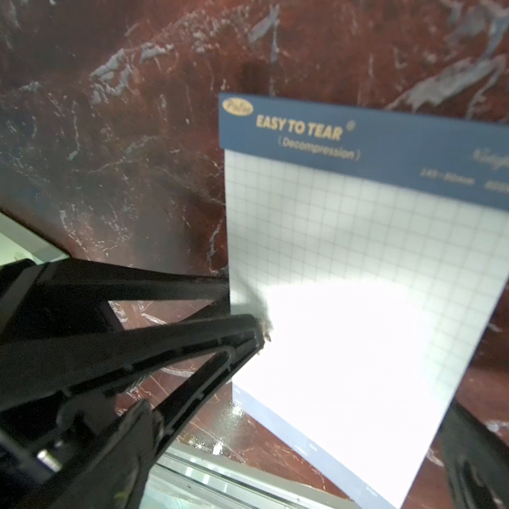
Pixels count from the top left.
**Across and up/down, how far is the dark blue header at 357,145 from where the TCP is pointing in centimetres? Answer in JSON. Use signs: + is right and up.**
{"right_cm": 1.6, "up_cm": 7.7}

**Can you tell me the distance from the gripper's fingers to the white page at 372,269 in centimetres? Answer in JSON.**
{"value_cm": 5.1}

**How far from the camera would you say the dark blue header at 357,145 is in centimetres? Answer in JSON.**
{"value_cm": 7.6}

